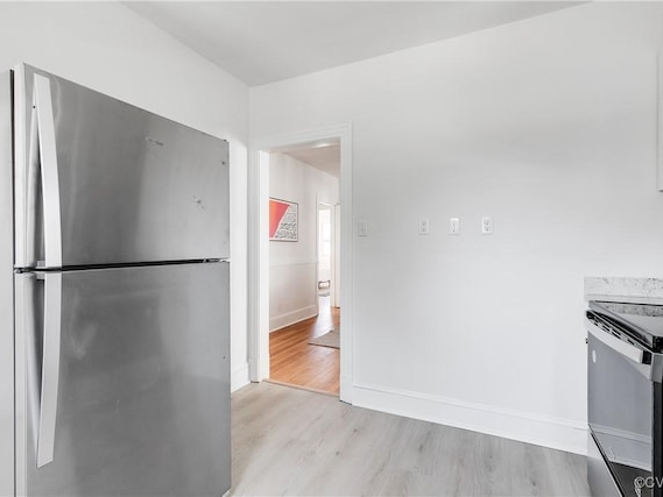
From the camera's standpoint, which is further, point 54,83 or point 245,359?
point 245,359

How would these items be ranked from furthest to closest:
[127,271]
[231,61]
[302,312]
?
[302,312], [231,61], [127,271]

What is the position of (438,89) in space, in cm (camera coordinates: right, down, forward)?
(70, -105, 235)

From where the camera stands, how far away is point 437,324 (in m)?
2.35

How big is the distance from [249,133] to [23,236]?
235 centimetres

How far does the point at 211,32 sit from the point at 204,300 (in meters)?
1.85

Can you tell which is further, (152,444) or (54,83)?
(152,444)

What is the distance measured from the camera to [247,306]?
3.07 metres

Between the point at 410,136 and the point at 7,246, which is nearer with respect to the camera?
the point at 7,246

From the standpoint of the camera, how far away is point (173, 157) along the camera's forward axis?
4.31 ft

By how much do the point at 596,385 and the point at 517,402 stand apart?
67cm

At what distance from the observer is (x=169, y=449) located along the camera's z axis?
132 centimetres

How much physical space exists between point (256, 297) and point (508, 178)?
210 centimetres

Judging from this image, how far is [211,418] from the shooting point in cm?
148

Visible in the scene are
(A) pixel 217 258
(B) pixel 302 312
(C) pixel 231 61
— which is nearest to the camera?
(A) pixel 217 258

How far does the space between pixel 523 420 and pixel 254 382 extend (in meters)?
2.02

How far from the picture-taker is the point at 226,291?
1550 millimetres

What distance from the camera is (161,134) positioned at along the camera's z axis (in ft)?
4.18

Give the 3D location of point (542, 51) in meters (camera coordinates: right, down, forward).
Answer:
(1.23, -1.14, 2.08)

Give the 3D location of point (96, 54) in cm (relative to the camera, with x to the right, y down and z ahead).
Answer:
(-128, -106, 196)

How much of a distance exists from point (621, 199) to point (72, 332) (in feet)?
8.18

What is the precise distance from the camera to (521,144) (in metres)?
2.12

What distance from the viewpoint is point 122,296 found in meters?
1.14
